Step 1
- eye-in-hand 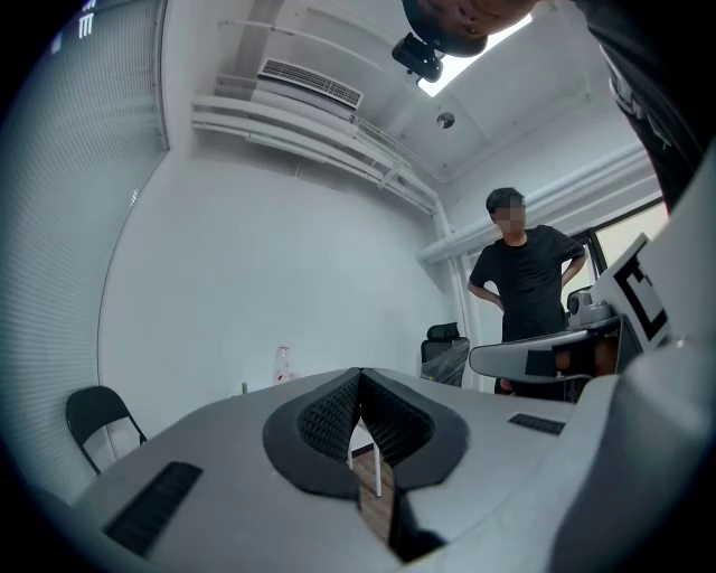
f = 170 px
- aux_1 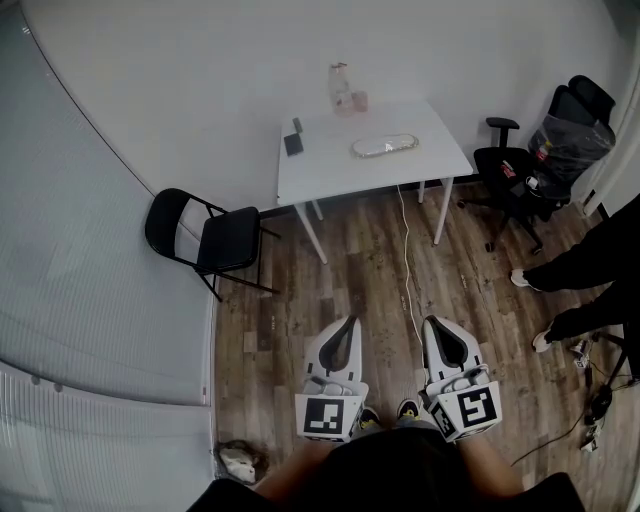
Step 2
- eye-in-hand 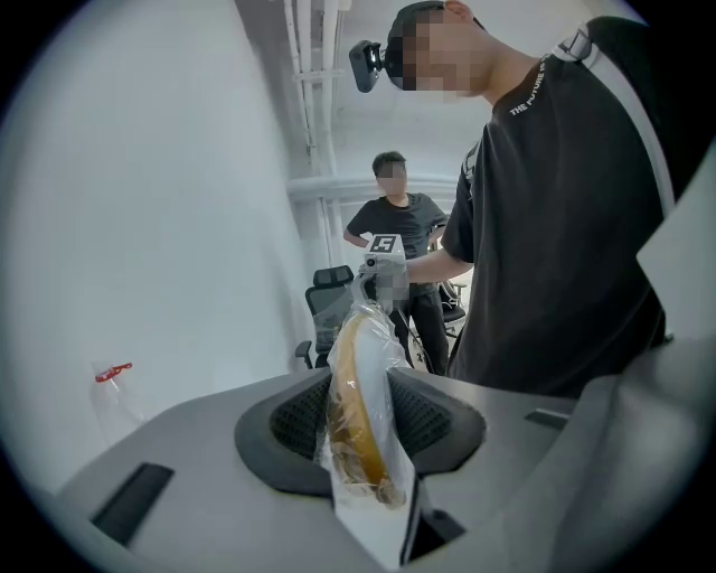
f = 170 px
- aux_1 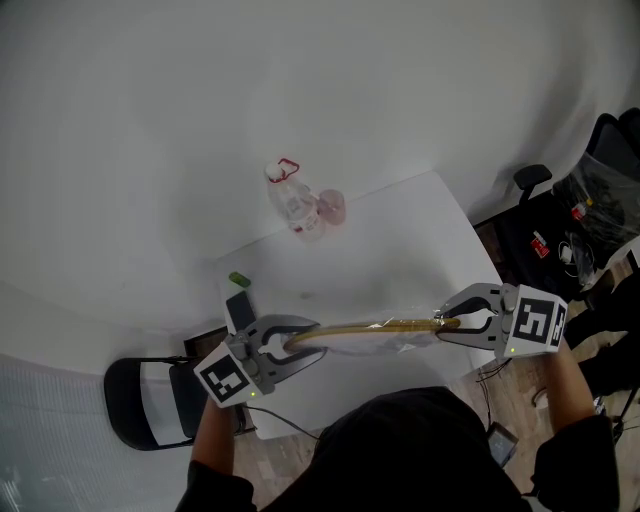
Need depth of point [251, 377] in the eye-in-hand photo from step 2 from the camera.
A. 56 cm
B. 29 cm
A
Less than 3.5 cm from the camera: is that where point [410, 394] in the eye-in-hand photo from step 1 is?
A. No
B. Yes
A
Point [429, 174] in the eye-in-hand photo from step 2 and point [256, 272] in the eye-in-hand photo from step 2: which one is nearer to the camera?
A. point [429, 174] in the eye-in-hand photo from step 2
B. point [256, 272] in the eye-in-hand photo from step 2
B
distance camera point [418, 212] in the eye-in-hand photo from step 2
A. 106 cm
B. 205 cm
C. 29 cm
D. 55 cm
A
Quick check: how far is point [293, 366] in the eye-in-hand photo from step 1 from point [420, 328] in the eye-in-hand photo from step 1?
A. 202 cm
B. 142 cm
B
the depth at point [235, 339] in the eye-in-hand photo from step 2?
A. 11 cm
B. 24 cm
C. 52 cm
C
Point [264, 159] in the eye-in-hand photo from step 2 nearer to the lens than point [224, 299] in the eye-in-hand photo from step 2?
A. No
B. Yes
A
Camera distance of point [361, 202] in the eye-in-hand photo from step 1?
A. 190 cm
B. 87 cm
A
